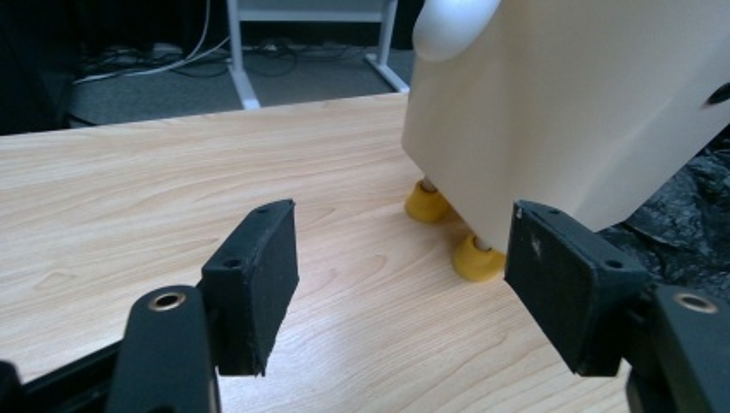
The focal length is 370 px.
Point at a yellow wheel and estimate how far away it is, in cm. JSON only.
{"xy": [477, 262], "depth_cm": 28.6}
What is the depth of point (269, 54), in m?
1.94
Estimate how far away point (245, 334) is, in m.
0.07
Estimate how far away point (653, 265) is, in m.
0.33
